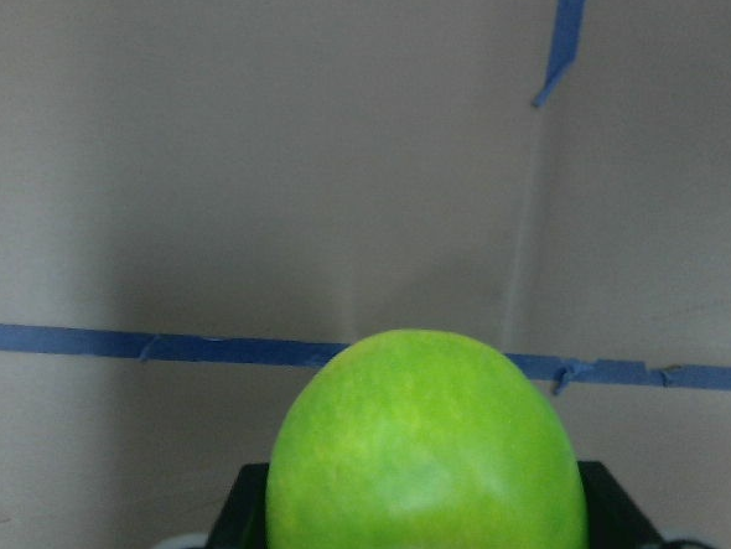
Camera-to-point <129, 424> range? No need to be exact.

approx. 221 mm

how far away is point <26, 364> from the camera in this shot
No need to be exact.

approx. 215 mm

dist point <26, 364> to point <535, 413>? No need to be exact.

approx. 183 mm

